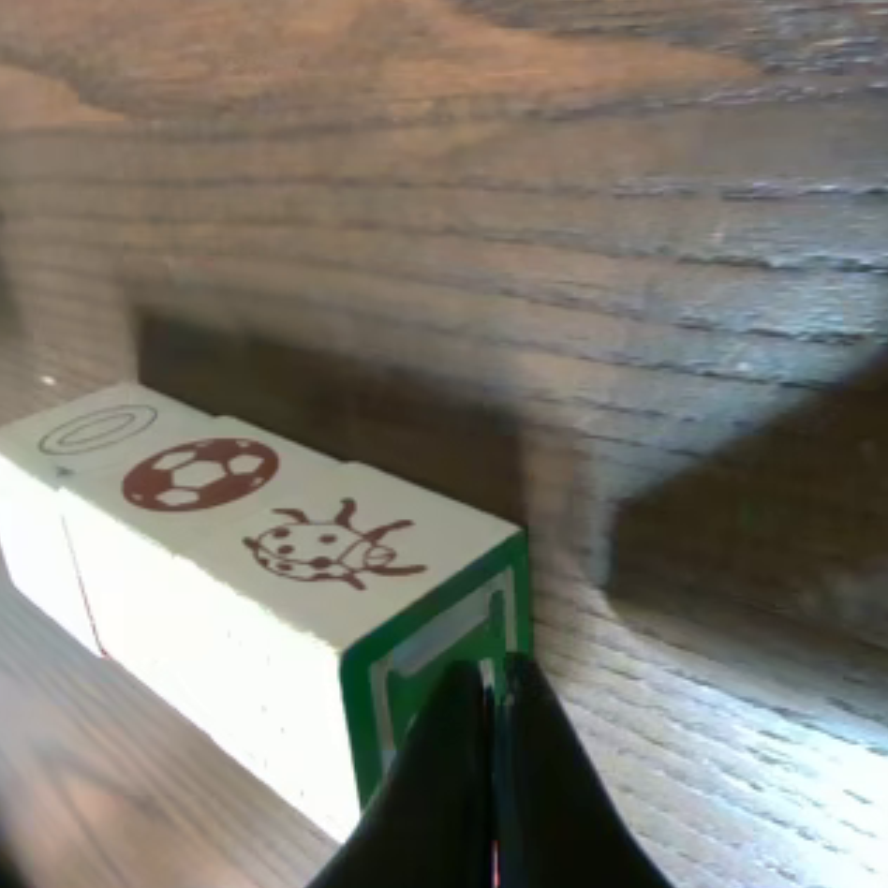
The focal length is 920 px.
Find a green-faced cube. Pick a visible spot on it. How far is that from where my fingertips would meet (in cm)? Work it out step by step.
Where the fingertips would meet: pixel (473, 733), depth ≈ 9.5 cm
Green-faced cube: pixel (288, 583), depth ≈ 10.2 cm
Forward = object depth − fingertip depth = 10.2 − 9.5 = 0.7 cm
Right of the fingertips ≈ -2.1 cm
Down from the fingertips ≈ -1.4 cm
Total distance = √(forward² + right² + down²) = √(0.7² + (-2.1)² + (-1.4)²) = 2.6 cm
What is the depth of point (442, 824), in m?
0.063
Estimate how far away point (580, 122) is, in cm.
8.4
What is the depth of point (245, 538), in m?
0.111
